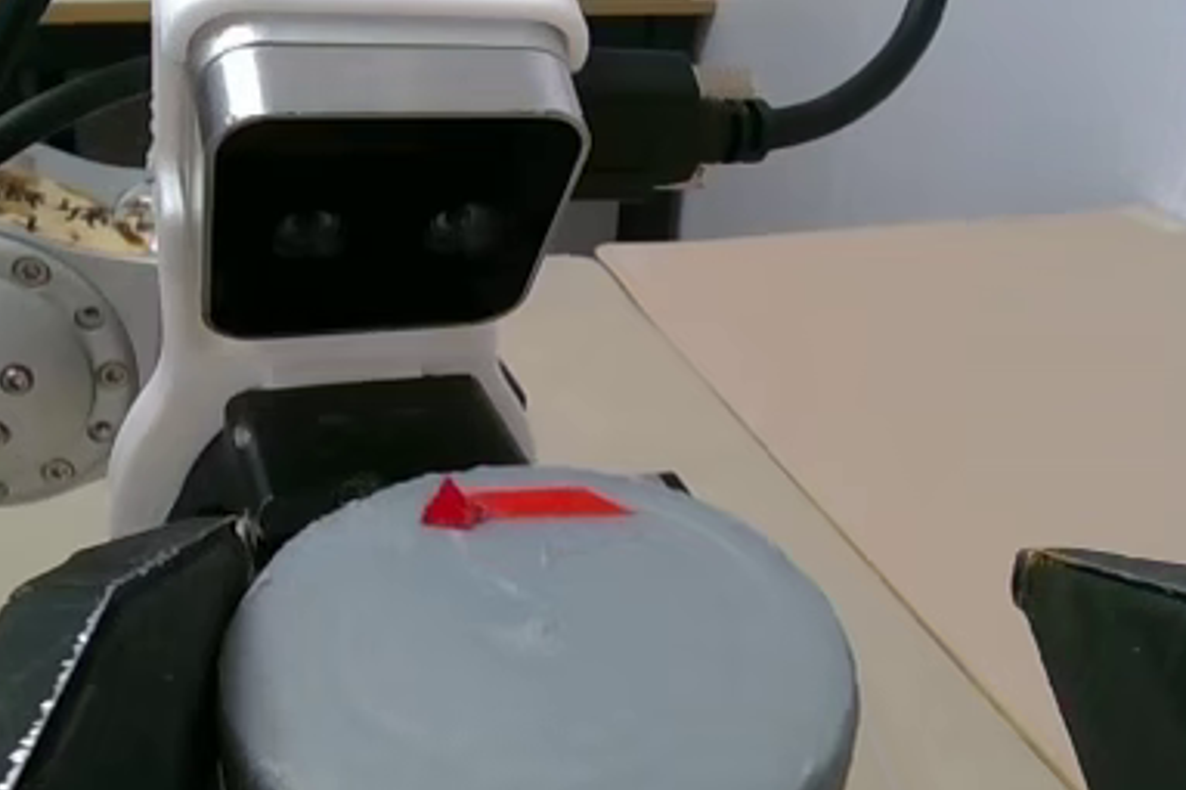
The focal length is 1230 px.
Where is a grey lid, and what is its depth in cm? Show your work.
Location: (540, 748)
Opposite edges: (227, 723), (853, 723)
Span in pixels = 853 − 227 = 626 px
Physical span ≈ 4.2 cm
Distance from the camera = focal length × physical span / span in pixels = 1230 × 4.2 / 626 = 8.3 cm
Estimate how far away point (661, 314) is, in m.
0.625
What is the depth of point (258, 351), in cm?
15.4
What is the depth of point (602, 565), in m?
0.097
